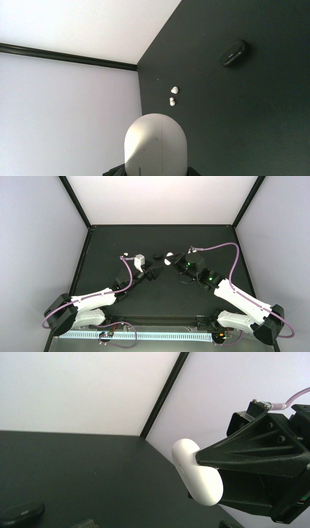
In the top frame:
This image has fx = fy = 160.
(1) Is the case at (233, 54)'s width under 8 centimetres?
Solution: yes
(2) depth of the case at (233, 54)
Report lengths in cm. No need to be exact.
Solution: 32 centimetres
